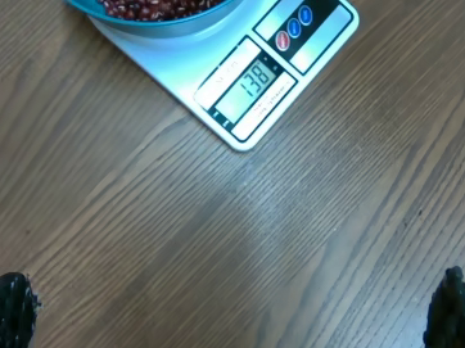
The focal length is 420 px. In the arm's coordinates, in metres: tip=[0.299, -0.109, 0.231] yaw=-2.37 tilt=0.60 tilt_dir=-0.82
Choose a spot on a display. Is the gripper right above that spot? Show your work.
Display: pixel (257, 77)
Going straight down, the gripper lands at: (232, 237)
Gap right in the image: about 0.018 m
Gap up in the image: about 0.125 m
Image right, in the arm's axes = (cos(yaw), sin(yaw)) = (cos(-2.37), sin(-2.37)) = (-0.717, -0.697)
Image up, in the arm's axes = (-sin(yaw), cos(yaw)) = (0.697, -0.717)
Move = gap right * image right + gap up * image up = 0.018 * (-0.717, -0.697) + 0.125 * (0.697, -0.717) = (0.074, -0.102) m
New position = tip + move = (0.299, -0.109) + (0.074, -0.102) = (0.373, -0.211) m
Distance to move = sqrt(0.074^2 + (-0.102)^2) = 0.126 m
Lined up (within 0.02 m)? 0.126 >= 0.02, so no
